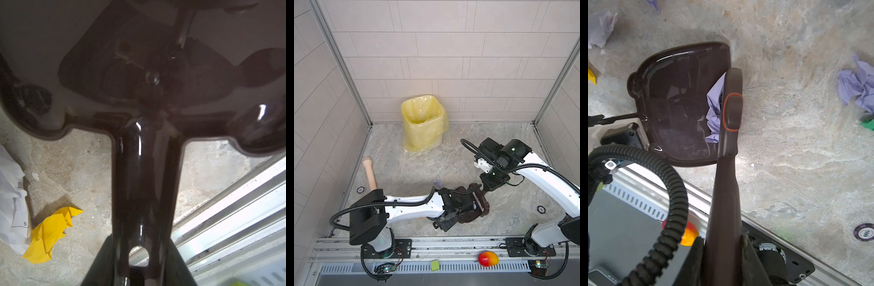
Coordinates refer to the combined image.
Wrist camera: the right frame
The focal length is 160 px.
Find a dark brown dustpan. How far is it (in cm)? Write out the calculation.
Pixel: (679, 99)
Edge pixels: (629, 94), (707, 105)
Apparent span = √((707 − 629)² + (105 − 94)²) = 79 px
Actual span ≈ 11.0 cm
Distance = focal length × actual span ÷ apparent span = 160 × 11.0 ÷ 79 = 22.3 cm
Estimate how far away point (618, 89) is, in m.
0.278
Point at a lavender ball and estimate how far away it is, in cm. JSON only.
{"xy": [865, 86], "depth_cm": 20.6}
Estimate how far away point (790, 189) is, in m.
0.296
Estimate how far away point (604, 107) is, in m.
0.296
